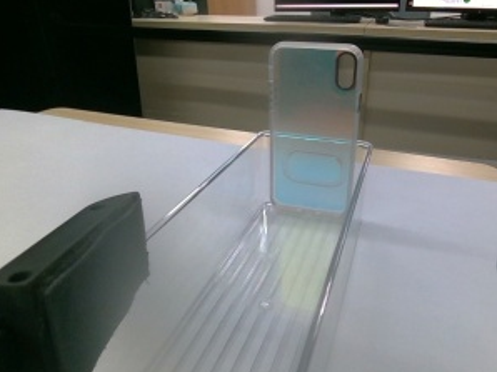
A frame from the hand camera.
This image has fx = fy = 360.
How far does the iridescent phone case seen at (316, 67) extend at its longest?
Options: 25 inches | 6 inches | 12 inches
6 inches
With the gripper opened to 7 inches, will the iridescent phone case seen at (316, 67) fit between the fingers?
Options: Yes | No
Yes
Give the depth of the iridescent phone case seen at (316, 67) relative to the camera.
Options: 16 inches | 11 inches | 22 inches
11 inches
